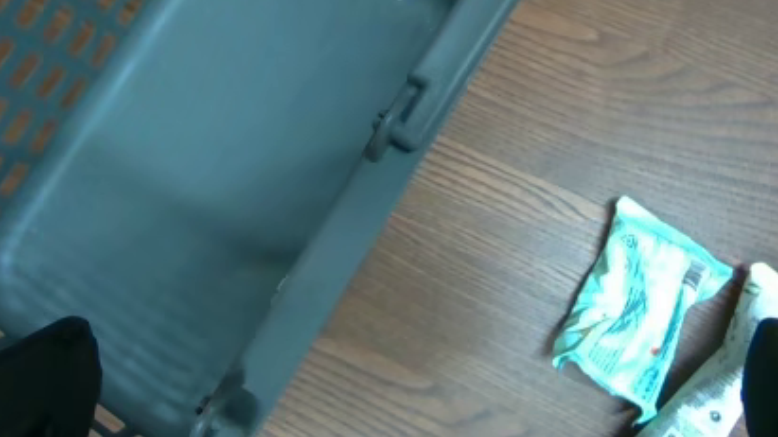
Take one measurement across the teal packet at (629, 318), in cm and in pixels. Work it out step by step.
Actual size: about 11.5 cm
Edge pixels: (596, 381), (678, 231)
Size in pixels = sqrt((678 - 596)^2 + (381 - 231)^2) = 171 px
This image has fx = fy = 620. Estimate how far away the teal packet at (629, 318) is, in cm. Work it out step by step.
Distance from the camera = focal length * actual size / size in pixels = 620 * 11.5 / 171 = 41.7 cm
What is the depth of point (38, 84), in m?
0.411
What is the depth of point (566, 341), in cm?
40.7
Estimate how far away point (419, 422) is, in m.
0.425
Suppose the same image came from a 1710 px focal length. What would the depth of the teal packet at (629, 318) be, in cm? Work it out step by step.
Distance from the camera = focal length * actual size / size in pixels = 1710 * 11.5 / 171 = 115.0 cm
